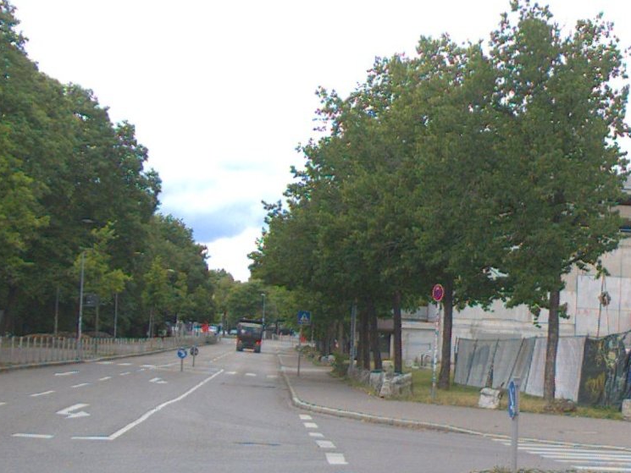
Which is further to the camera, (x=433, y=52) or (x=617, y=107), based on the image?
(x=433, y=52)

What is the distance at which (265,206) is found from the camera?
54097 mm

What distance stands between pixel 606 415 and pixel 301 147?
2421cm

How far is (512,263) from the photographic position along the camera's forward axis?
3861cm

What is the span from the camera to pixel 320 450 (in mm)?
20232

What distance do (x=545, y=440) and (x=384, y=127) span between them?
19.9 meters

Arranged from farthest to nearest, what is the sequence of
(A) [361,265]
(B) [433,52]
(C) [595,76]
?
(A) [361,265] > (B) [433,52] > (C) [595,76]

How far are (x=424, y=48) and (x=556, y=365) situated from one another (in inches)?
494

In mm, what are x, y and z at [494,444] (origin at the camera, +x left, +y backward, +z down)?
(-3014, -22900, 3367)

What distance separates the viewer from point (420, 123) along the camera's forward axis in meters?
43.9

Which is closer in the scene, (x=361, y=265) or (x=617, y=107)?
(x=617, y=107)

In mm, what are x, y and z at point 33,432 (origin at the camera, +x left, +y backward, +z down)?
(4367, -21762, 2926)

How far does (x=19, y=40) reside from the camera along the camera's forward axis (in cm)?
5317

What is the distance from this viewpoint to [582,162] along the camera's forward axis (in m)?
35.3

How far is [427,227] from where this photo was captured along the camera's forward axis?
37.4 m

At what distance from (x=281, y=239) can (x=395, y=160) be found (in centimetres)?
551

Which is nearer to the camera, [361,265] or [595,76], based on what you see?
[595,76]

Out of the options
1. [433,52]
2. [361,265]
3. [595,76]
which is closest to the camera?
[595,76]

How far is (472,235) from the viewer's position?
119 feet

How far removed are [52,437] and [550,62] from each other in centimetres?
1867

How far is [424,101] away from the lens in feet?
142

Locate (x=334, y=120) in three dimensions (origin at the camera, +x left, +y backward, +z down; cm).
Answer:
(-76, -5182, -411)

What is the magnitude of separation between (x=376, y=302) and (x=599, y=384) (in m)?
25.9
